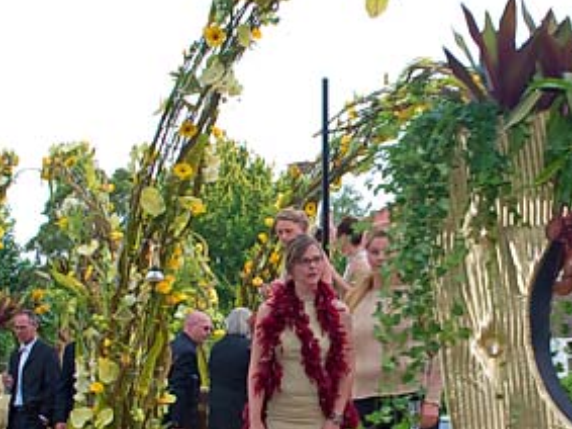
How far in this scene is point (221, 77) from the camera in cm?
511

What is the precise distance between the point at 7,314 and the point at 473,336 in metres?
5.84

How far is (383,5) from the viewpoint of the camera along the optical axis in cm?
388

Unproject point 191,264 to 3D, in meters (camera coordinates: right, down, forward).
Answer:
(-0.56, 0.29, 6.75)

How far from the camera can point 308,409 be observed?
4.53 metres

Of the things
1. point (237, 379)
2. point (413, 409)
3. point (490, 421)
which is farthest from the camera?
point (237, 379)

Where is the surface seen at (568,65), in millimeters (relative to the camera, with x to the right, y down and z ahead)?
(891, -470, 3514)

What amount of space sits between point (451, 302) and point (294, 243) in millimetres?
1212

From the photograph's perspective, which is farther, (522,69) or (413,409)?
(413,409)

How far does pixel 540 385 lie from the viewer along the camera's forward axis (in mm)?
3476

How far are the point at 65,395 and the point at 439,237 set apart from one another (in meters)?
4.40

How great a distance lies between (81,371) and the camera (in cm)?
589

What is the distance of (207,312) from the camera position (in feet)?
28.6

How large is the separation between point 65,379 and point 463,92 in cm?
448

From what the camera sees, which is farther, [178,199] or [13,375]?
[13,375]

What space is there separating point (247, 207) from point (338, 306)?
28120 mm

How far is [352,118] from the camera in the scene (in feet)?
26.4

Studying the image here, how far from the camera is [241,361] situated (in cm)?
703

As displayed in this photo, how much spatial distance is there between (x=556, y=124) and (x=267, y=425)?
72.8 inches

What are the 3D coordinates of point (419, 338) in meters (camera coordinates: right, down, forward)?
(0.43, 0.40, 3.60)

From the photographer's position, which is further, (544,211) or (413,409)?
(413,409)

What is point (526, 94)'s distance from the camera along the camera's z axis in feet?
11.3

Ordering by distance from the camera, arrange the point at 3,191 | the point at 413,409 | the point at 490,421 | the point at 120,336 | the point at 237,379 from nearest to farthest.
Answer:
the point at 490,421
the point at 413,409
the point at 120,336
the point at 237,379
the point at 3,191
